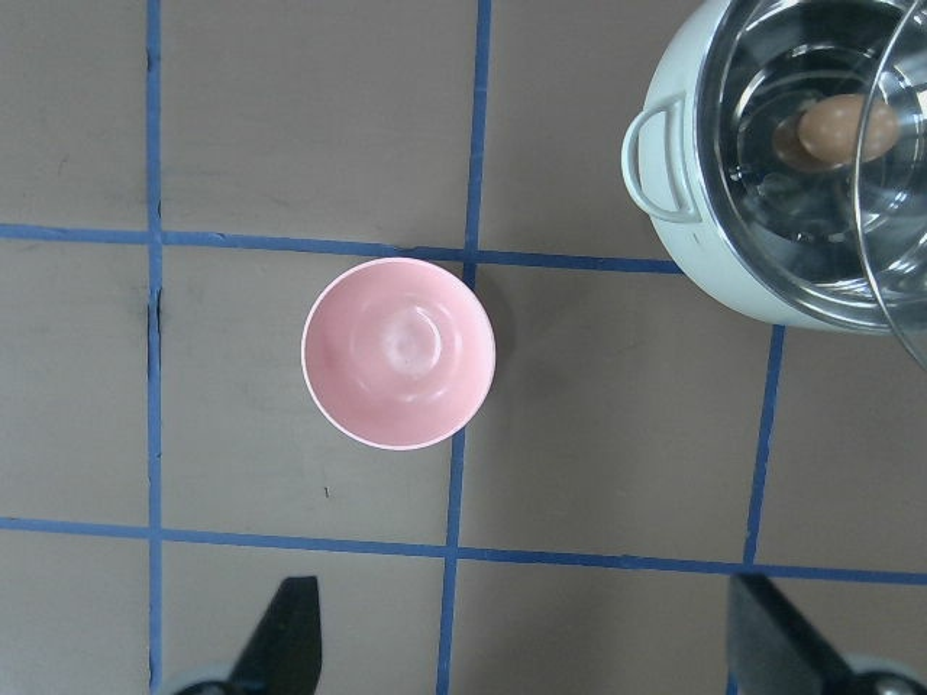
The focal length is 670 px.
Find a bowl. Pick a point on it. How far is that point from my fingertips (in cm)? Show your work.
Where the fingertips would meet: pixel (519, 590), depth ~ 16.0 cm
Bowl: pixel (397, 333), depth ~ 50.9 cm
Ahead = object depth - fingertip depth = 50.9 - 16.0 = 34.9 cm
Right of the fingertips ~ -6.7 cm
Down from the fingertips ~ -6.8 cm
Distance = sqrt(ahead**2 + right**2 + down**2) = sqrt(34.9**2 + (-6.7)**2 + (-6.8)**2) = 36.2 cm
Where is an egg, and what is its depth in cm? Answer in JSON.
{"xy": [829, 126], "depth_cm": 42.2}
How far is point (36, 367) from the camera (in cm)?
52.4
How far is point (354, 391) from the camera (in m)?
0.501
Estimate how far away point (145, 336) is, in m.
0.520
